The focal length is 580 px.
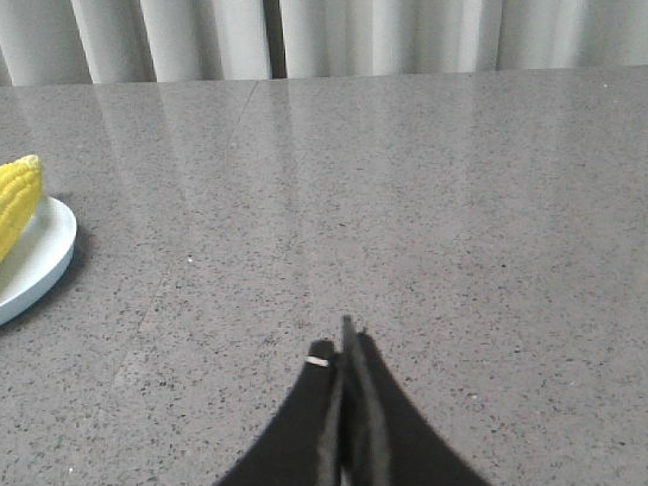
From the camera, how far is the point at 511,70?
73.8 cm

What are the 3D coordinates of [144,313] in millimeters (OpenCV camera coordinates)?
(-115, 45, 382)

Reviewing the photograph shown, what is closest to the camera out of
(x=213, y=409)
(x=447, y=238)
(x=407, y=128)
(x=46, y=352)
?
(x=213, y=409)

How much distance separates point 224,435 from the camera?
300mm

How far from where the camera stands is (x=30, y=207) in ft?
1.468

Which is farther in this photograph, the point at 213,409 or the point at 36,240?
the point at 36,240

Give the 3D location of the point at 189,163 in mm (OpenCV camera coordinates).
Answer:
(-129, -77, 564)

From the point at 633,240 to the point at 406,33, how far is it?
438mm

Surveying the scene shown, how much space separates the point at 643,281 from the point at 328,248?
0.691 ft

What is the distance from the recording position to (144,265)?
1.398 feet

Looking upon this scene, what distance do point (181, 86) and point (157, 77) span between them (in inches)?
2.18

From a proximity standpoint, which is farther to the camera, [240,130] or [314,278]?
[240,130]

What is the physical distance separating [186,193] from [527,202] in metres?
0.288

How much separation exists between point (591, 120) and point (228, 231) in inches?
15.39

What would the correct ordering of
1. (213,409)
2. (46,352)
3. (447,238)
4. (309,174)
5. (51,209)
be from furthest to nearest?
(309,174), (51,209), (447,238), (46,352), (213,409)

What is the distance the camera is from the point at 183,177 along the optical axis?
1.774 feet

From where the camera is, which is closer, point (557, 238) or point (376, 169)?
point (557, 238)

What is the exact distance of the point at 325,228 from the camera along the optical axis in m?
0.453

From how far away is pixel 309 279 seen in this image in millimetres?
400

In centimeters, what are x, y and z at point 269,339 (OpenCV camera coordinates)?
(-3.3, 5.8, 35.5)

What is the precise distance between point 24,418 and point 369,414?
0.292 meters

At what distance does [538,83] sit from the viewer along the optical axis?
27.25 inches

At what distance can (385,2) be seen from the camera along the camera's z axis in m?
0.715
